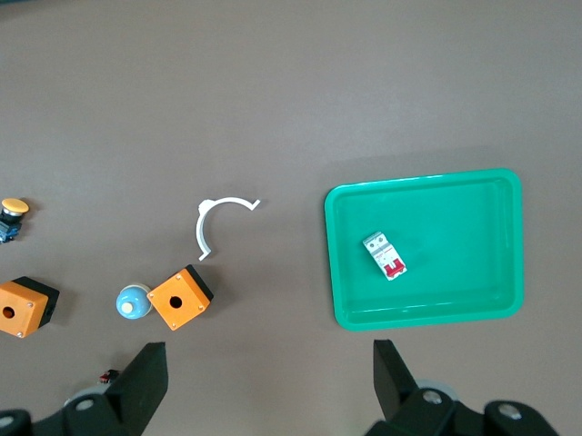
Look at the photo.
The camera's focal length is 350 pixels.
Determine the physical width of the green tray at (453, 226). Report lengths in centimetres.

roughly 32.9 centimetres

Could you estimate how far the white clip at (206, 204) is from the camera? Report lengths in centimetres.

It's 62.4 centimetres away.

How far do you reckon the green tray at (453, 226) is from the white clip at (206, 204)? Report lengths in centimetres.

I get 43.6 centimetres.

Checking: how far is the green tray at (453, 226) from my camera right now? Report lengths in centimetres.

61.7 centimetres.

